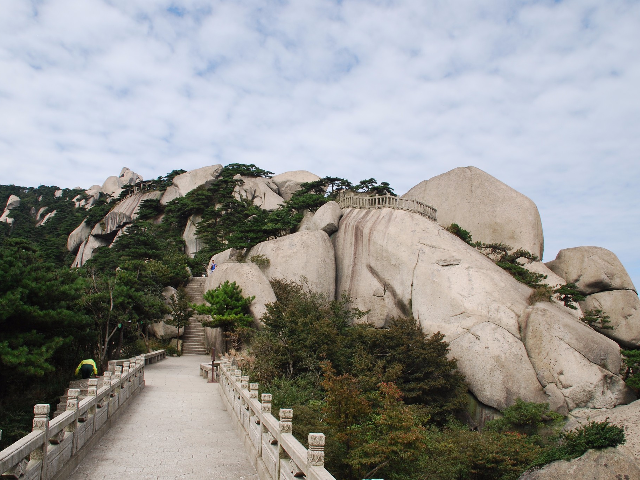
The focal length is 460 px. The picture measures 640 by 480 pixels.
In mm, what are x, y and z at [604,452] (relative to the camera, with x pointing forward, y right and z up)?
(9694, 5935, -4439)

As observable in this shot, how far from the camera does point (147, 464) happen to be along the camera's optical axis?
24.8ft

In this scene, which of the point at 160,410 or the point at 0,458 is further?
the point at 160,410

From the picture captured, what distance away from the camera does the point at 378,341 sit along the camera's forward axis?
1724 cm

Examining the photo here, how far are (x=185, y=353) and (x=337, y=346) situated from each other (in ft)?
44.9

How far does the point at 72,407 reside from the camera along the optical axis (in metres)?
7.39

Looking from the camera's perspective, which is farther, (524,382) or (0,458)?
(524,382)

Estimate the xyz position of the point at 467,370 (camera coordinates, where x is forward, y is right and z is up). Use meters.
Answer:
(17.60, 5.63, -4.97)

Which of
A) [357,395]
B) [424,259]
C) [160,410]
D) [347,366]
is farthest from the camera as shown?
[424,259]

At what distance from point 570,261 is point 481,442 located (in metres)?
17.9

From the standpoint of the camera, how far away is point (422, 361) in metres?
16.6

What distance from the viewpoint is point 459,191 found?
28772 mm

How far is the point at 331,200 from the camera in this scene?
28243 millimetres

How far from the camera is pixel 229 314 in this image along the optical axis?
20987 millimetres

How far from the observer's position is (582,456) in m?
9.84

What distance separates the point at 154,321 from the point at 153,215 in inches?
1126

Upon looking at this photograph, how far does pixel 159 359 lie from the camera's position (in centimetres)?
2339

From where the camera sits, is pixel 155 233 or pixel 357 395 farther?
pixel 155 233

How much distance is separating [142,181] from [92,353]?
4010 cm

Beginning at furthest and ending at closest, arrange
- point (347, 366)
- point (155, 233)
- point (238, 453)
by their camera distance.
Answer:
point (155, 233), point (347, 366), point (238, 453)

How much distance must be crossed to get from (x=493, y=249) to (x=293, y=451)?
22277 mm

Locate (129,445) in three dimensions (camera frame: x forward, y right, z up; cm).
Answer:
(869, -364, -394)

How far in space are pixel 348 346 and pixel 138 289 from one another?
13.5 metres
